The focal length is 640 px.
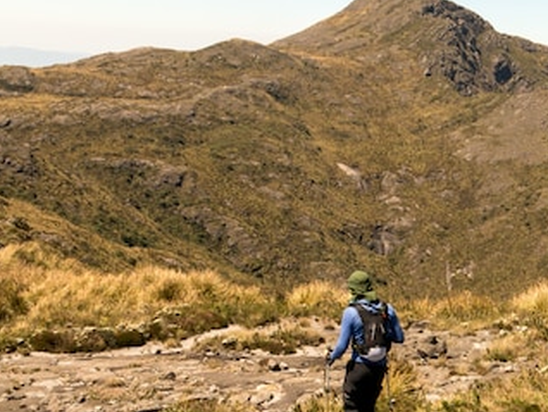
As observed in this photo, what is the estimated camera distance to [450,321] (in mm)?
17109

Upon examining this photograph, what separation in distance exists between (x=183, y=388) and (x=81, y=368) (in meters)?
3.21

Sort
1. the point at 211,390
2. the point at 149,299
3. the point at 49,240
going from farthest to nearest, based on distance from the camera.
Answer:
the point at 49,240 → the point at 149,299 → the point at 211,390

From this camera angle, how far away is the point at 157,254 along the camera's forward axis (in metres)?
66.6

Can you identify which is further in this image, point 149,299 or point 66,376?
point 149,299

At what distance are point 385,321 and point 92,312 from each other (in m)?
12.7

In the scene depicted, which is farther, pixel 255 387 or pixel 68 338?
pixel 68 338

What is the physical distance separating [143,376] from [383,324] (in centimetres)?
757

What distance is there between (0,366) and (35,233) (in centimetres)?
1951

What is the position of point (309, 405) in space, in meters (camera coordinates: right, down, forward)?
(0.57, 3.19, 10.12)

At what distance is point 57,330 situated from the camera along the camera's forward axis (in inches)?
693

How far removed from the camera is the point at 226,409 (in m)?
11.4

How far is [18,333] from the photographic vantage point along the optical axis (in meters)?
17.2

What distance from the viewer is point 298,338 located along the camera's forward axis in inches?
659

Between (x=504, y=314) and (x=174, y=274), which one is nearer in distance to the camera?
(x=504, y=314)

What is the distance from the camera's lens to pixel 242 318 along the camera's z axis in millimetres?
18722

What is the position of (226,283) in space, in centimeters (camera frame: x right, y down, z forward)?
(-159, 271, 2239)

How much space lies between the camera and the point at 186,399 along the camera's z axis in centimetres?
1230

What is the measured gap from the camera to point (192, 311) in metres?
19.0

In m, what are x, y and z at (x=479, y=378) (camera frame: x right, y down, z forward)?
(3.95, 3.32, 11.90)

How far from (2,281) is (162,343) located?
6.33 m

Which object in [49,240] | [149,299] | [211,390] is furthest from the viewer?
[49,240]

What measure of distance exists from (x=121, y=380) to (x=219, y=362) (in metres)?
2.30
